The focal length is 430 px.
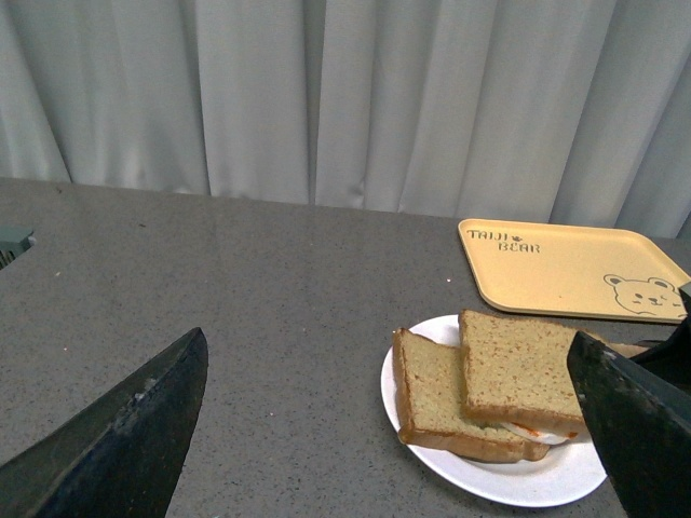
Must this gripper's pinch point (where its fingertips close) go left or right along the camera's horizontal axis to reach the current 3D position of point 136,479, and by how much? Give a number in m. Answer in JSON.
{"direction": "left", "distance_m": 0.045}

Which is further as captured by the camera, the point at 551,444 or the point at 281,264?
the point at 281,264

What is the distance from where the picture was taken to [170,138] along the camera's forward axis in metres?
0.70

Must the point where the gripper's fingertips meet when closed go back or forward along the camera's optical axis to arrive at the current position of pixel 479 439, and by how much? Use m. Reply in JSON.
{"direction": "forward", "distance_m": 0.238}

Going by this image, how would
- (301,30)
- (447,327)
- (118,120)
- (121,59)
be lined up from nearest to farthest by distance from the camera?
(447,327), (301,30), (121,59), (118,120)

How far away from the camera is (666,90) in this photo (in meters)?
0.59

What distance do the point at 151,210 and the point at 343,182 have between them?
31.6cm

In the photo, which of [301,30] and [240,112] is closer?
[301,30]

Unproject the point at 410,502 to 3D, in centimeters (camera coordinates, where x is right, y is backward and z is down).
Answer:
(5.0, -32.6, 18.0)

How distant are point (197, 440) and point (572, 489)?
29.7 centimetres

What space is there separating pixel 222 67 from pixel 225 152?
0.13 m

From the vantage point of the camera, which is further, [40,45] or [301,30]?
[40,45]

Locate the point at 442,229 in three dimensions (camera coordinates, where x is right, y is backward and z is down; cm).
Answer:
(16.0, -71.0, -5.9)

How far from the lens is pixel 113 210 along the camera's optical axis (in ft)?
2.27

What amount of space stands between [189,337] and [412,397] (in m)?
0.29

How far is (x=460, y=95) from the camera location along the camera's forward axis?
0.60 metres

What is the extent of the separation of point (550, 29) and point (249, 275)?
0.51m

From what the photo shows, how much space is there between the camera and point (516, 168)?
669 mm

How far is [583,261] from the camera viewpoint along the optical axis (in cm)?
65.0

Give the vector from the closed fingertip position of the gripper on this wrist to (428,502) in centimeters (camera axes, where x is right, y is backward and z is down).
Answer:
(5.3, -22.5, 16.3)

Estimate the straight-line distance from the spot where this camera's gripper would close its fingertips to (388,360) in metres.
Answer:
0.32

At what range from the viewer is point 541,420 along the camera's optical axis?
0.34 meters

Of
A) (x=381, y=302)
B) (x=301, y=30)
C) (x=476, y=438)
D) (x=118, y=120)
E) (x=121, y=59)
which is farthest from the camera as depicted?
(x=118, y=120)

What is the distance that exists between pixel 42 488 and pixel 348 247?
0.59m

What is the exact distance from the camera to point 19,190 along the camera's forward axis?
0.73 m

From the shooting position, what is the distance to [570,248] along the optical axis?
683mm

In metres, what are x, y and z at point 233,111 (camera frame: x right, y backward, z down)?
(-0.171, -0.661, -0.236)
